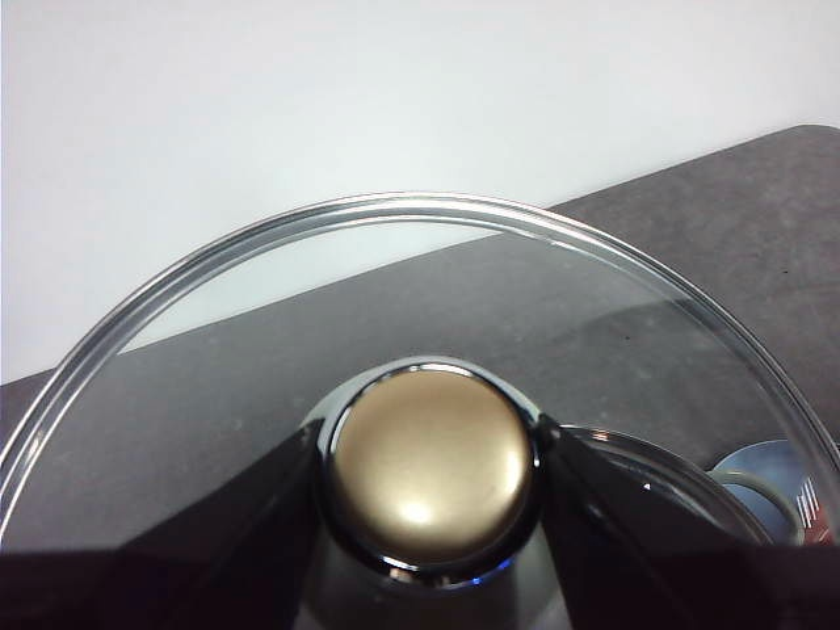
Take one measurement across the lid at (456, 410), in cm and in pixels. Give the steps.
True size ~ 22.0 cm
Opposite edges: (30, 410), (810, 410)
Size in pixels = 810 - 30 = 780 px
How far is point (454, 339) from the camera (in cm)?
71.3
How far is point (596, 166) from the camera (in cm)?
90.7
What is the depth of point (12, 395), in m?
0.72
